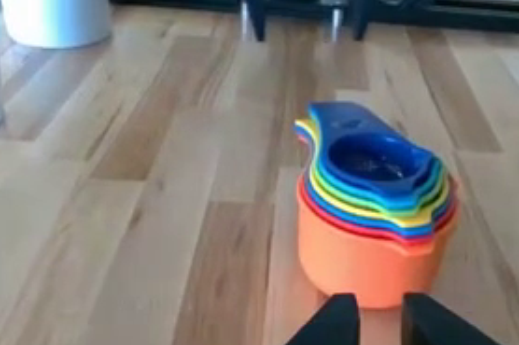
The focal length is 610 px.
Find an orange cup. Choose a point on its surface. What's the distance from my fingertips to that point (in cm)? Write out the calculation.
Where the fingertips would meet: at (387, 323), depth ~ 11.0 cm
Orange cup: at (370, 267), depth ~ 29.3 cm
Ahead = object depth - fingertip depth = 29.3 - 11.0 = 18.3 cm
Right of the fingertips ~ 0.9 cm
Down from the fingertips ~ 0.5 cm
Total distance = sqrt(ahead**2 + right**2 + down**2) = sqrt(18.3**2 + 0.9**2 + 0.5**2) = 18.3 cm
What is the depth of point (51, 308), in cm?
30.6
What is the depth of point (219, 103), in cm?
51.6
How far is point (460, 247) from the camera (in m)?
0.378
